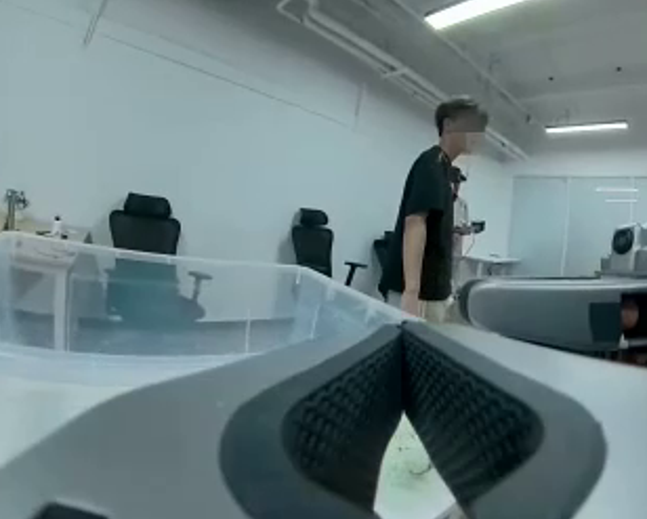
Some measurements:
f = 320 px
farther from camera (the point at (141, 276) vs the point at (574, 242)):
point at (574, 242)
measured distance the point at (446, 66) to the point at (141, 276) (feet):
14.6
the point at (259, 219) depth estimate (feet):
9.6
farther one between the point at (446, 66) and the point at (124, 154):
point at (446, 66)
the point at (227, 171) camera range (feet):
8.8
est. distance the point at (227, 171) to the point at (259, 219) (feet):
1.7
